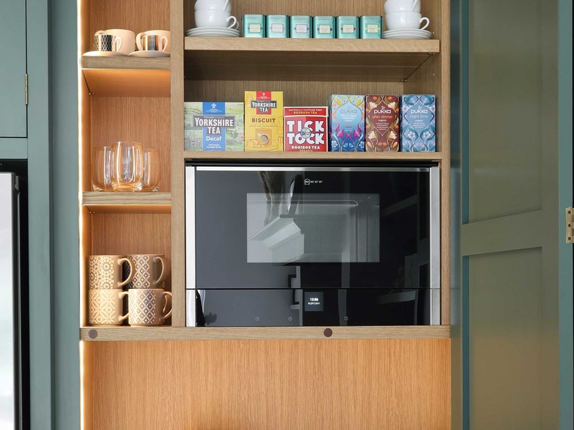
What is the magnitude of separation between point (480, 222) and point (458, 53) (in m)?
0.43

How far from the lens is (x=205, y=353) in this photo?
1849 mm

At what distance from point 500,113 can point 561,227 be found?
1.09ft

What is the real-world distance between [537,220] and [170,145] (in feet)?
3.65

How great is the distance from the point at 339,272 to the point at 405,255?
0.55ft

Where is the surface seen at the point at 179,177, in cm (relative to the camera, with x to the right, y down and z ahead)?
(-26, -9, 153)

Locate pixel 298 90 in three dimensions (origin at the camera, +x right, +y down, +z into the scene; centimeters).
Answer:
(3, -37, 186)

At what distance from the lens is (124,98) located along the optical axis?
1846 millimetres

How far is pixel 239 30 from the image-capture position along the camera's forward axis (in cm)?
180

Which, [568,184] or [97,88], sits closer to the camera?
[568,184]

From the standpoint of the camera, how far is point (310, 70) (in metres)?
1.75

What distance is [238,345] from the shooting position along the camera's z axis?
1.86 metres

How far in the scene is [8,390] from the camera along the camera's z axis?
53.5 inches

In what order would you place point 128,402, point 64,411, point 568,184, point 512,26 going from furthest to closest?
point 128,402 > point 64,411 > point 512,26 > point 568,184

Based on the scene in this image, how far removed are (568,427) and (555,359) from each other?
106 mm

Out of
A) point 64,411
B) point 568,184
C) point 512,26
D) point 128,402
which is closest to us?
point 568,184

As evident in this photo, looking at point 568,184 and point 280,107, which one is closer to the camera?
point 568,184

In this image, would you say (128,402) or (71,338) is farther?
(128,402)

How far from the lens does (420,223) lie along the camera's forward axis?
1573 mm

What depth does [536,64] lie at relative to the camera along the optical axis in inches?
44.3

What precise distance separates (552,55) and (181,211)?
34.3 inches

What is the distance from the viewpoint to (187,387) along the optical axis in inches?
72.4

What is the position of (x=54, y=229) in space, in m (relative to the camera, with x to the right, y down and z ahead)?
(-0.56, 0.03, 1.49)
